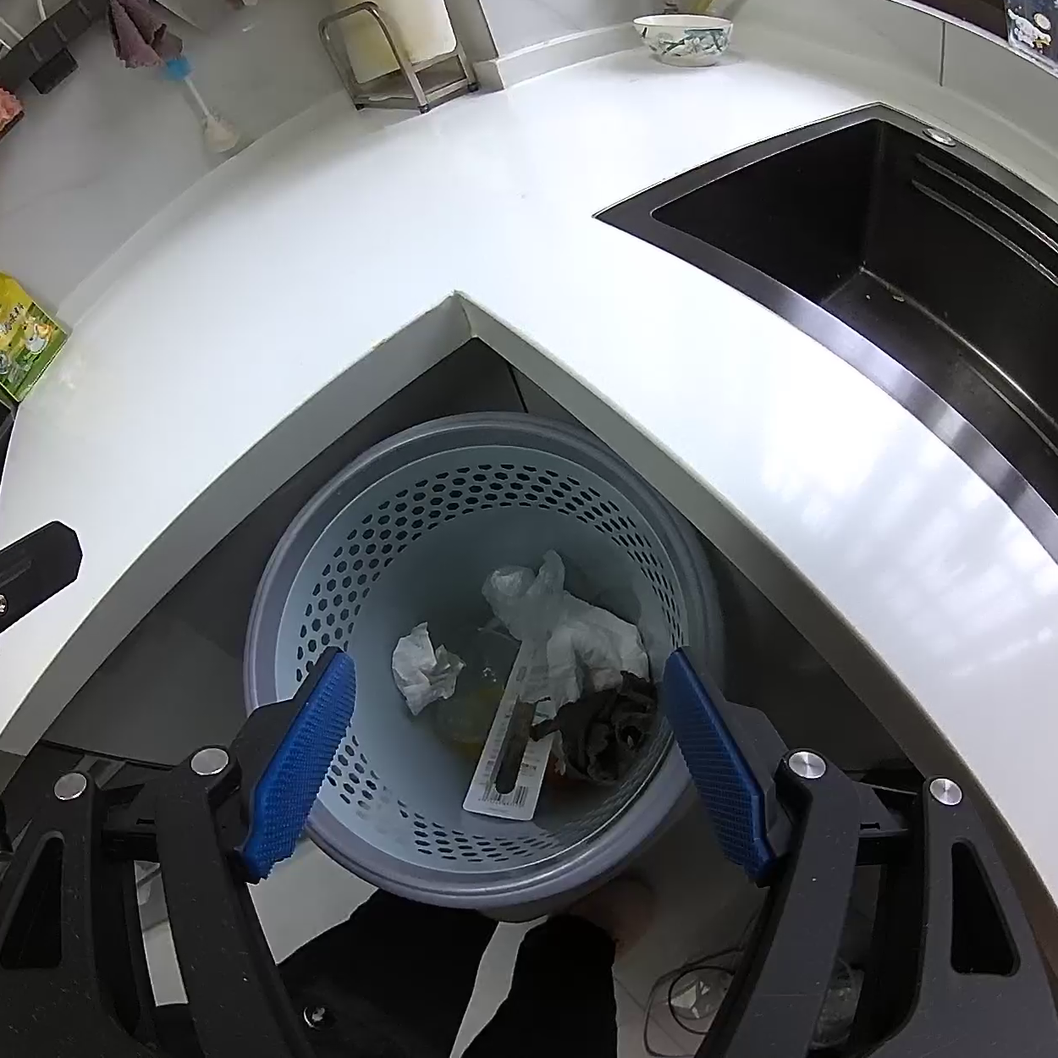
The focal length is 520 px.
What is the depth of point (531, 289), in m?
0.242
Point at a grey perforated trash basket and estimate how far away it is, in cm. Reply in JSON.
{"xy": [482, 449], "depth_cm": 30.7}
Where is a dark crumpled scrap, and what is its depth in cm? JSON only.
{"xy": [608, 724], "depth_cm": 36.8}
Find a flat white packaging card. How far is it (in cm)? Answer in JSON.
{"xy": [511, 750], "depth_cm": 36.4}
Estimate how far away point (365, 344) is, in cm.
25.7
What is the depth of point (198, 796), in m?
0.063
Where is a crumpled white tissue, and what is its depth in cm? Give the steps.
Pixel: (427, 665)
Edge pixels: (406, 635), (443, 698)
Size in pixels = √((443 − 406)² + (698 − 635)²) = 73 px
Real size ≈ 5.8 cm
Distance from the camera = focal length × real size / size in pixels = 520 × 5.8 / 73 = 41.3 cm
